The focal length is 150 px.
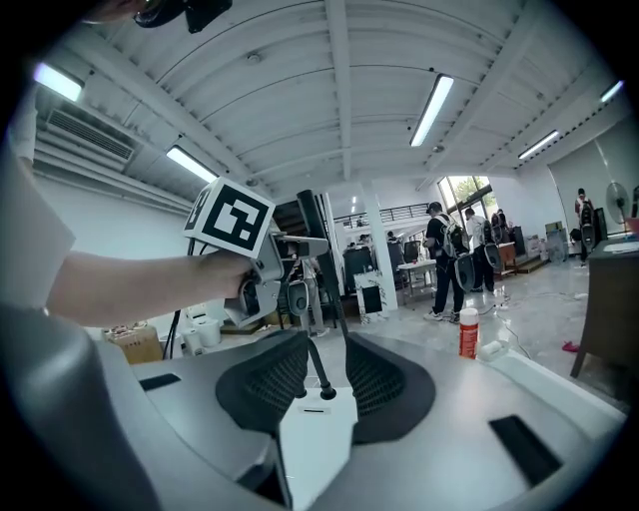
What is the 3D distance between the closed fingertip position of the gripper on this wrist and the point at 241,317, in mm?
173

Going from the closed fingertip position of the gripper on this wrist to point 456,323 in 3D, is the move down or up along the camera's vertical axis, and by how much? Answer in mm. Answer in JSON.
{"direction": "down", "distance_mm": 1265}

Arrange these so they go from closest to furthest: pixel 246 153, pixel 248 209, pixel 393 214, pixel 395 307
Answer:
pixel 248 209 < pixel 246 153 < pixel 395 307 < pixel 393 214

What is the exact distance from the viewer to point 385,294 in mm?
3284

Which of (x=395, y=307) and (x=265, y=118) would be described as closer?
(x=265, y=118)

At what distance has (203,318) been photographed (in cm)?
318.1

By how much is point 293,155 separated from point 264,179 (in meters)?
1.151

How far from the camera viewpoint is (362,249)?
168.27 inches

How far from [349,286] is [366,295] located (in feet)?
3.478

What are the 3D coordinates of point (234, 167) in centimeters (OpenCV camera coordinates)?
(-191.5, -184.2, 273.9)

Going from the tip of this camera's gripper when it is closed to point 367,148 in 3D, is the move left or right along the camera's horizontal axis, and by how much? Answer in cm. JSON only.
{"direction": "right", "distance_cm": 108.2}

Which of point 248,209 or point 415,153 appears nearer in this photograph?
point 248,209

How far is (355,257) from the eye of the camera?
14.008 feet

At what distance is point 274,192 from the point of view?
434.9cm

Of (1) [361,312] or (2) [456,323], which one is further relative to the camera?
(1) [361,312]

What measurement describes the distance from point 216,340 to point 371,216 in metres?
5.226

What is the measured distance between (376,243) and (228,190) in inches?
157.72

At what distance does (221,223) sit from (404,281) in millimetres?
4808

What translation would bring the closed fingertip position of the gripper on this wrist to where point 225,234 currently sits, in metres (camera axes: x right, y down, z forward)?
(-0.105, -0.074, 0.049)

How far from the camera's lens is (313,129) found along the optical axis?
99.87 inches

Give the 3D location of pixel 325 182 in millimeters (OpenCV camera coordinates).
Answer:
(94, -2055, 4186)

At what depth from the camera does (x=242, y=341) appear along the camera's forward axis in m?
3.148

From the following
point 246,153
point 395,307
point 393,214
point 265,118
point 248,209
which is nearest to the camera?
point 248,209

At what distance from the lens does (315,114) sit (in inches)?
86.30

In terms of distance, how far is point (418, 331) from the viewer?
90.28 inches

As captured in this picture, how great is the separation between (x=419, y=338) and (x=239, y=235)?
296.4 centimetres

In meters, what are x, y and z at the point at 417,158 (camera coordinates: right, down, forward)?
(2.863, -2.839, 3.673)
